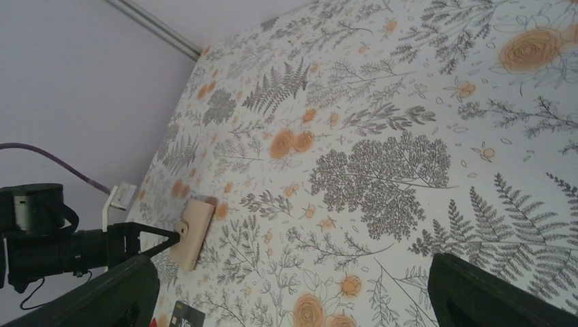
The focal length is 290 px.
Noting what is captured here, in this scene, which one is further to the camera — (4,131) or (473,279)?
(4,131)

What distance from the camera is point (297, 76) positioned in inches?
17.67

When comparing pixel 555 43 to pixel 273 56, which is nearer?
pixel 555 43

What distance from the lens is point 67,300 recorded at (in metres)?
0.064

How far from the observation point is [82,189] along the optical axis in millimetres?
678

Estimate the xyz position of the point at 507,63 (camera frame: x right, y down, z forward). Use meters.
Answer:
(0.185, -0.087, 0.246)

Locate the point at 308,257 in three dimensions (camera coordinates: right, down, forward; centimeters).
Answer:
(1.9, 9.8, 31.2)

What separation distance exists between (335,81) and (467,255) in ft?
0.840

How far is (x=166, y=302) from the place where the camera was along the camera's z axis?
18.31 inches

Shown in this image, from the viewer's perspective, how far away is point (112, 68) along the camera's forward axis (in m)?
0.698

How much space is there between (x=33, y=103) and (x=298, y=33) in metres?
0.574

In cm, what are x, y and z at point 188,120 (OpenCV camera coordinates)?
(-23.7, -10.7, 67.9)

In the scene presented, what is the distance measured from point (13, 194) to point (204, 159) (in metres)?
0.269

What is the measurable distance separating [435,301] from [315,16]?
47.7 centimetres

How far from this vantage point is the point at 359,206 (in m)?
0.293

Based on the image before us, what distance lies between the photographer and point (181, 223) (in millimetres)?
504

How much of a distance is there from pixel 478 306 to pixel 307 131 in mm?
327

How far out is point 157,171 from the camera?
0.694 m

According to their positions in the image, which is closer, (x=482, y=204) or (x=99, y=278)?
(x=99, y=278)

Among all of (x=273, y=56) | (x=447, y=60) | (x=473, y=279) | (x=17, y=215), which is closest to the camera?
(x=473, y=279)

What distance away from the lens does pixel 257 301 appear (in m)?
0.338

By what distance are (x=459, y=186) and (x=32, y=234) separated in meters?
0.498

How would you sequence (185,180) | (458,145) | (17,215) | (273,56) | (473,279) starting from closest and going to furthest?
(473,279) → (458,145) → (17,215) → (273,56) → (185,180)
